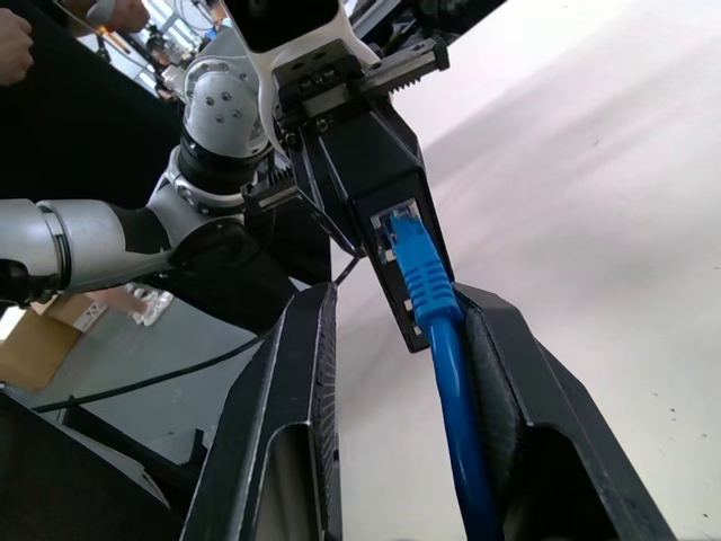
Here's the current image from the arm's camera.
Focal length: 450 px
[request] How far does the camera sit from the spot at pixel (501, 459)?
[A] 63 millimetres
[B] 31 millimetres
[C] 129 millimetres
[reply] [A] 63 millimetres
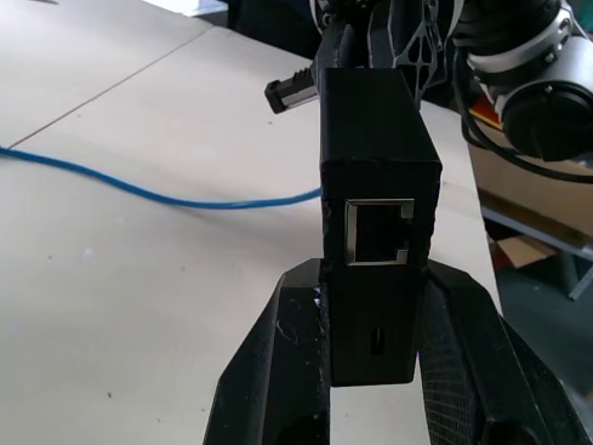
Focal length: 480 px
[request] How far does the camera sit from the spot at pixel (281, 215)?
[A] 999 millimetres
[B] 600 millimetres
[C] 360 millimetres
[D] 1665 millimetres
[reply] [C] 360 millimetres
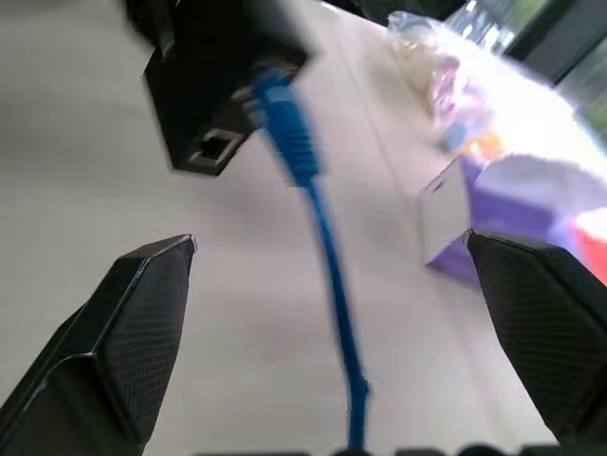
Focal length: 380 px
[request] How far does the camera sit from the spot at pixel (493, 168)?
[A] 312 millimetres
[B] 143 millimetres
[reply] [A] 312 millimetres
